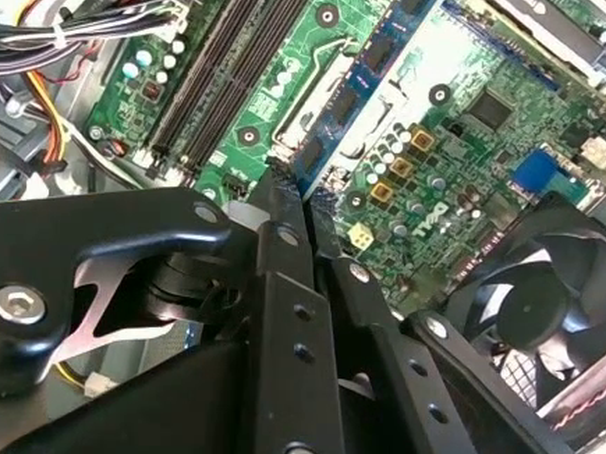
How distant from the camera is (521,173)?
0.331 meters

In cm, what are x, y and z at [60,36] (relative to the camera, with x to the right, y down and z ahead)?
(-9.6, -7.6, 21.2)

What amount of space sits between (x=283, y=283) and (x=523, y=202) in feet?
0.906

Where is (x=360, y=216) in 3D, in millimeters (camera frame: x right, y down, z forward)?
(34, -6, 340)

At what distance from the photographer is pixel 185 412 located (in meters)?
0.071

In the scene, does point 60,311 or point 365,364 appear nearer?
point 60,311

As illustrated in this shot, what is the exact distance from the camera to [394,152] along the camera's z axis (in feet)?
1.026

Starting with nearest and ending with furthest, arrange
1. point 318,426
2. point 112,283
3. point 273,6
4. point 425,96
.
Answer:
point 318,426 → point 112,283 → point 273,6 → point 425,96

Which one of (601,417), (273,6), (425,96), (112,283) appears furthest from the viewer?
(425,96)

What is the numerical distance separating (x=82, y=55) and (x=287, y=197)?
0.194 metres

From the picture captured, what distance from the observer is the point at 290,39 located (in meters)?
0.287

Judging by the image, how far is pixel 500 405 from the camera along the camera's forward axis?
0.103 metres

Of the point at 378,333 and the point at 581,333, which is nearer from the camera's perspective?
the point at 378,333

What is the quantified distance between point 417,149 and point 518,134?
5.7 cm

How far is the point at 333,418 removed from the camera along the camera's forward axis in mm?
73

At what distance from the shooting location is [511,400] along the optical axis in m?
0.106

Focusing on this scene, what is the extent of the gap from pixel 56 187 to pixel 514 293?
0.851ft

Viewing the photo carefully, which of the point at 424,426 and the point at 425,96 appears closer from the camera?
the point at 424,426

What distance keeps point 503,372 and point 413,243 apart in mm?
106

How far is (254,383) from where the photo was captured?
0.074 m

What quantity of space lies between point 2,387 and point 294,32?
252mm

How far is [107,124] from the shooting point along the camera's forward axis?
298 millimetres

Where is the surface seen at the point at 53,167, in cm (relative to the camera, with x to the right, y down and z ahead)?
(-12.9, -3.1, 27.5)
